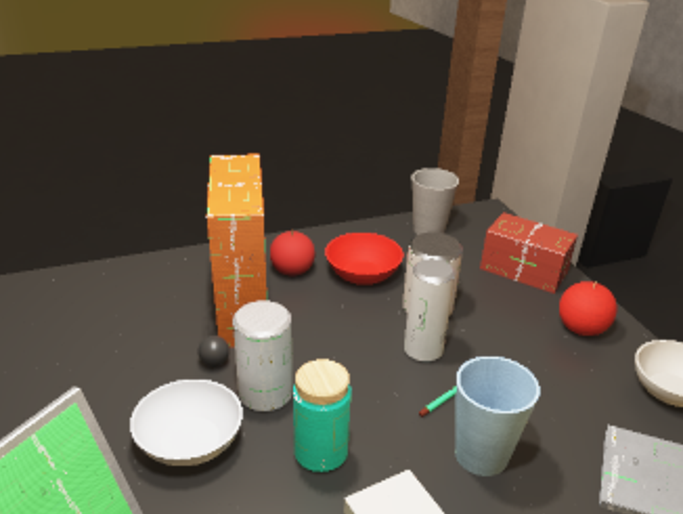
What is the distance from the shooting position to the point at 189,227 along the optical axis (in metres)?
2.840

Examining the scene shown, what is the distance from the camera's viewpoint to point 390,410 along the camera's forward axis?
82.1 cm

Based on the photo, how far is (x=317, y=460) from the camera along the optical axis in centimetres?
72.2

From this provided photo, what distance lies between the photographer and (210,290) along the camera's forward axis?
1020 mm

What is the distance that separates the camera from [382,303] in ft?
3.303

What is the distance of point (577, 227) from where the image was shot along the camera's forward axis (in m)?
2.307

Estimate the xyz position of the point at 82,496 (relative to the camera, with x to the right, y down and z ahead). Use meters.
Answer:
(-0.215, 0.200, 0.561)

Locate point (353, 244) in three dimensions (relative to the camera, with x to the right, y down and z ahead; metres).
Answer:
(0.019, -0.018, 1.096)

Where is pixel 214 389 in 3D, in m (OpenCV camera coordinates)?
(-0.148, 0.157, 0.798)

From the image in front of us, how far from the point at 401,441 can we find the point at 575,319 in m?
0.317

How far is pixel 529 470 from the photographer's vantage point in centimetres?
74.7

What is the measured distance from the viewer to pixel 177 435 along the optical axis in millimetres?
772

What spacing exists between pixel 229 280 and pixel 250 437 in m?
0.197

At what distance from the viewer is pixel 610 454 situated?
0.757 meters
